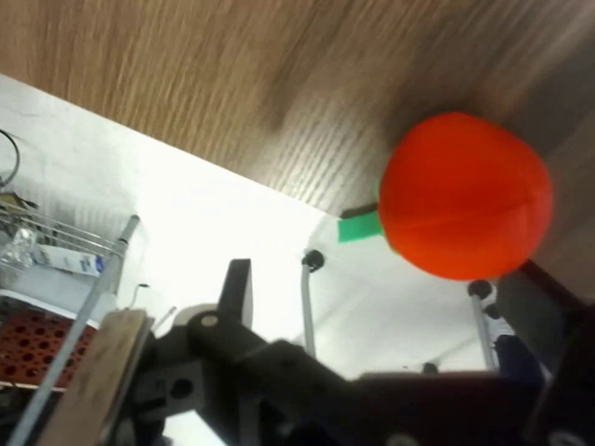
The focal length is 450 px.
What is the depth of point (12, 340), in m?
1.116
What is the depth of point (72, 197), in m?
1.167
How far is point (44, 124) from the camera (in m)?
1.027
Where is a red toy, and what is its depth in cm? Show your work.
Location: (464, 197)
Edge pixels: (429, 273), (501, 128)
Size in the image = √((501 - 429)² + (273 - 128)²) = 162 px
Real size ≈ 4.7 cm
Distance from the camera = focal length · real size / size in the image = 450 · 4.7 / 162 = 13.1 cm
